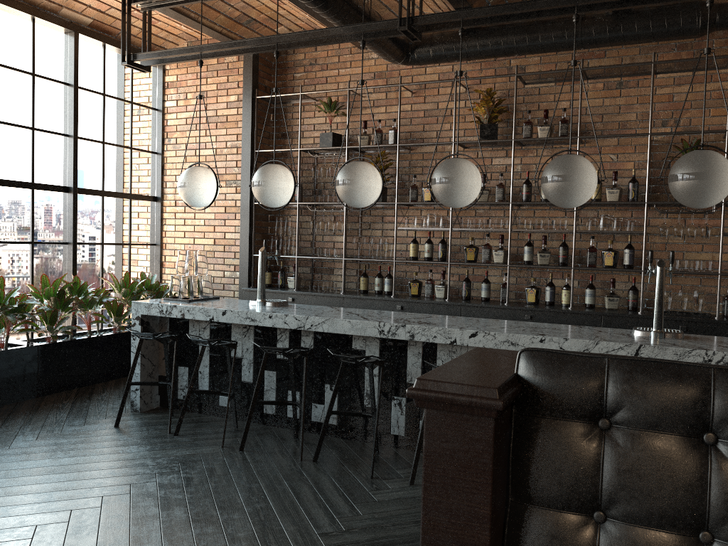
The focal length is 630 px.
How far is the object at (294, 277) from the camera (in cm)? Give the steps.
Endpoints: (295, 264), (293, 289)
Actual size: about 28.1 cm
Size in the image = sqrt((295 - 293)^2 + (289 - 264)^2) = 25 px
Distance = focal length * actual size / size in the image = 630 * 28.1 / 25 = 708.1 cm
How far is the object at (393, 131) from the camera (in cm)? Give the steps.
Endpoints: (393, 118), (392, 144)
Actual size: about 26.4 cm
Size in the image = sqrt((393 - 392)^2 + (144 - 118)^2) = 26 px
Distance = focal length * actual size / size in the image = 630 * 26.4 / 26 = 639.7 cm
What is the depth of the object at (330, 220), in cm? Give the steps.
Endpoints: (331, 210), (331, 234)
Actual size: about 25.8 cm
Size in the image = 234 - 210 = 24 px
Distance = focal length * actual size / size in the image = 630 * 25.8 / 24 = 677.2 cm
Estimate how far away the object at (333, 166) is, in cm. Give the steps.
Endpoints: (335, 153), (330, 176)
Actual size: about 24.7 cm
Size in the image = sqrt((335 - 330)^2 + (176 - 153)^2) = 24 px
Distance = focal length * actual size / size in the image = 630 * 24.7 / 24 = 648.4 cm
